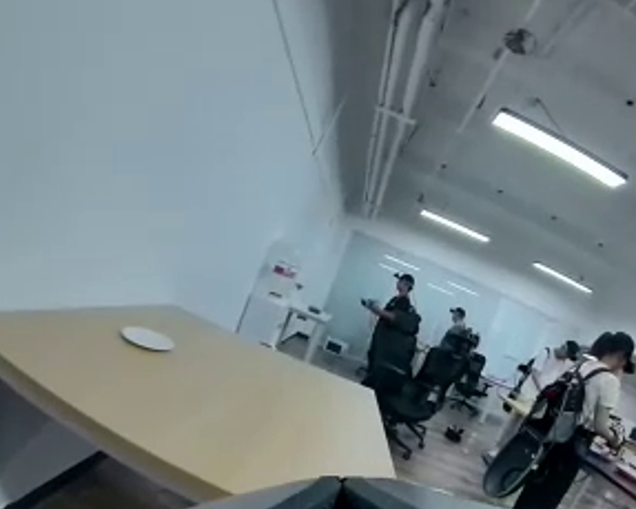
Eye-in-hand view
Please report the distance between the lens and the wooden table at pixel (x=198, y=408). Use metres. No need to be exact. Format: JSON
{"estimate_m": 0.62}
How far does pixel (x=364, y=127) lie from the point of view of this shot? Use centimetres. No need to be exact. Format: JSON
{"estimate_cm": 426}
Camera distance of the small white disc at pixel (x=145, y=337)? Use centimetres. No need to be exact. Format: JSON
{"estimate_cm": 86}
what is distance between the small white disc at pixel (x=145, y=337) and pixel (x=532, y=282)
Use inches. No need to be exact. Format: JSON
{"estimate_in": 205}
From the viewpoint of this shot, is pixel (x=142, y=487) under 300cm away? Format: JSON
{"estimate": true}
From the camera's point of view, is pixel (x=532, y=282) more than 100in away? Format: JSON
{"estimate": true}
